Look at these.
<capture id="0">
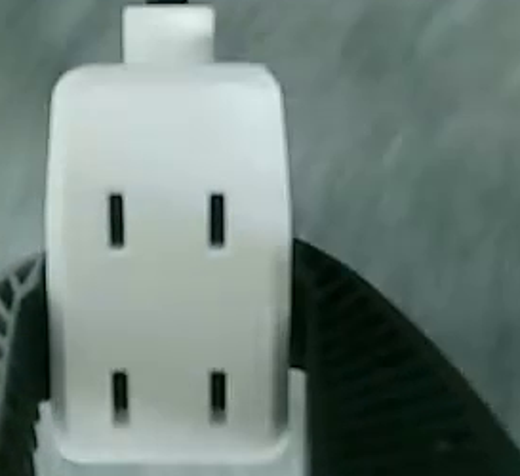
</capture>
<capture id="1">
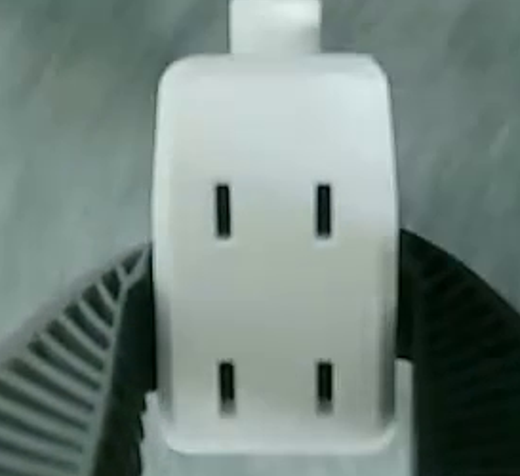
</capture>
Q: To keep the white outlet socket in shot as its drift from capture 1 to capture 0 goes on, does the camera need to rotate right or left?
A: left
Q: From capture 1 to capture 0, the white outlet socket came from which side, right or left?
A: right
